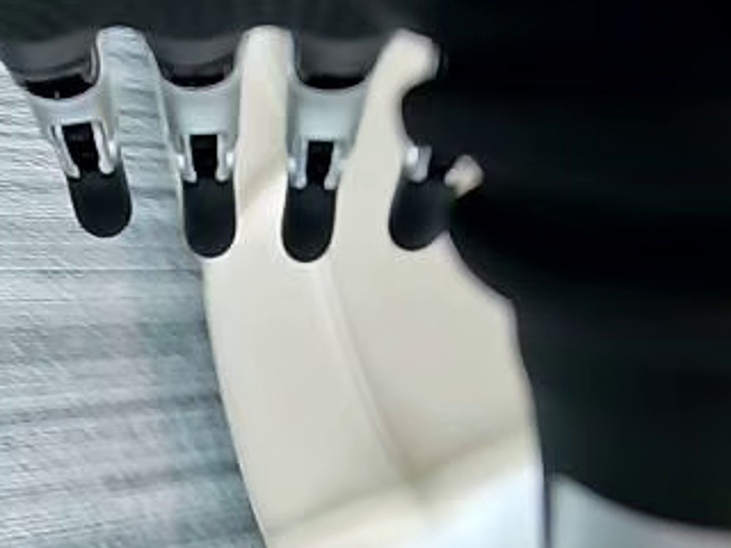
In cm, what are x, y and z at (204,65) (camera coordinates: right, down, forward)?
(-3.1, -4.0, 14.1)

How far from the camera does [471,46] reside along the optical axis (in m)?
0.058

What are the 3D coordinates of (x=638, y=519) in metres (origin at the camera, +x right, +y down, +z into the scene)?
(0.025, 0.023, 0.066)

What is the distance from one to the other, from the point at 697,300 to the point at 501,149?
0.061 ft

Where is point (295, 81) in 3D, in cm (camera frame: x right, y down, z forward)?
(-1.4, -3.7, 14.3)

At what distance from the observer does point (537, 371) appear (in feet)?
0.221

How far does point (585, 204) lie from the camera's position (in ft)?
0.184

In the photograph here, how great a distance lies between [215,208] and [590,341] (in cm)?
15.3

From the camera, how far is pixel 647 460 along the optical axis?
2.44 inches

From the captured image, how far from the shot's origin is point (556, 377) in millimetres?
65

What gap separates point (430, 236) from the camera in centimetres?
16.5

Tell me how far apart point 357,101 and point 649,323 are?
0.340ft

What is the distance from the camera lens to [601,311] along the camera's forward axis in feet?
0.187

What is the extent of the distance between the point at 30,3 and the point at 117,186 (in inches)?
3.34

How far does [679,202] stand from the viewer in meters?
0.052

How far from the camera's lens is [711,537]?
0.064 meters
